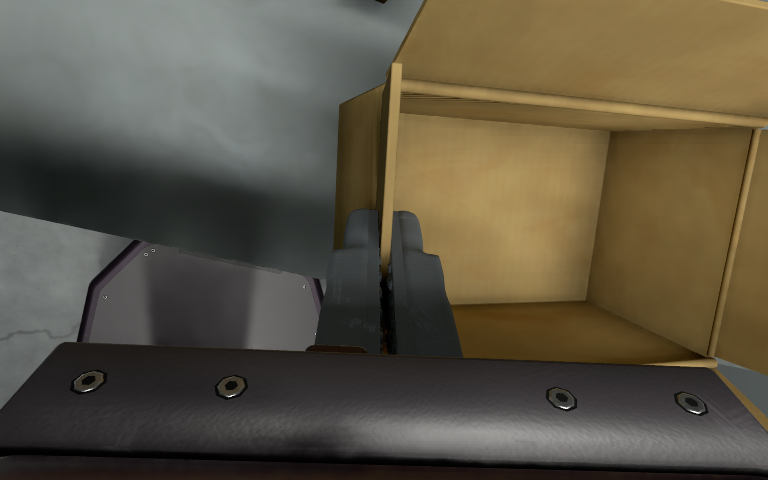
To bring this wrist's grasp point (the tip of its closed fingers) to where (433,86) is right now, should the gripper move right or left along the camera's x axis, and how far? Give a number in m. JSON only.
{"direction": "right", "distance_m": 0.021}

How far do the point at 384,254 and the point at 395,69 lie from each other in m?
0.051

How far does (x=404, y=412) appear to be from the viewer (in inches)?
2.63

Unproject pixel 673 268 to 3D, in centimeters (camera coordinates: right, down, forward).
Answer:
(18.5, 1.8, 29.4)

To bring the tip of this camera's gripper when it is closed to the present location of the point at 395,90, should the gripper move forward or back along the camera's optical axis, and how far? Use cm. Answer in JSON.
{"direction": "back", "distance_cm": 3.9}

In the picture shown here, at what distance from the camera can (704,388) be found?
75mm

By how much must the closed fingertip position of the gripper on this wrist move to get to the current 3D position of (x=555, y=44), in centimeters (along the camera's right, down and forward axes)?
(6.4, -7.0, 0.5)

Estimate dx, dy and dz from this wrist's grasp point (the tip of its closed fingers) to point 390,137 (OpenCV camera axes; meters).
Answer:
(0.003, -0.027, -0.037)

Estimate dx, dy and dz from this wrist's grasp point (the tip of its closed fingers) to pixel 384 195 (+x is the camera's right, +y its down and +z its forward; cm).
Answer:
(0.1, -1.1, -3.3)

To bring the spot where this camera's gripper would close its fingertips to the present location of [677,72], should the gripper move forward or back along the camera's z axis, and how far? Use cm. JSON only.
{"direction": "forward", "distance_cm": 2.9}

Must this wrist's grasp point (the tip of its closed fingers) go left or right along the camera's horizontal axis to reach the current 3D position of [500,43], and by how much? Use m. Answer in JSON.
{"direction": "right", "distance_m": 0.043}

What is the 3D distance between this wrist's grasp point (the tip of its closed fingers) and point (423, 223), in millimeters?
160

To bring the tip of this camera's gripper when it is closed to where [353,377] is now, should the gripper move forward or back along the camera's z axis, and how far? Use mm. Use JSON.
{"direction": "back", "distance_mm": 92}

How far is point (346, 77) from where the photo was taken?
1.202 ft

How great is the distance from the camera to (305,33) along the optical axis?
352mm

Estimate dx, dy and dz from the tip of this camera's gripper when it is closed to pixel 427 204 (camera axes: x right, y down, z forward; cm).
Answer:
(3.1, -2.3, 15.6)

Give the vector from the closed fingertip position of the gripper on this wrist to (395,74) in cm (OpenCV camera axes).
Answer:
(0.4, -4.3, -4.0)

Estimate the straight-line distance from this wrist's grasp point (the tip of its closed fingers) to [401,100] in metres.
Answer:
0.095

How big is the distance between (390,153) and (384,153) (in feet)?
0.036
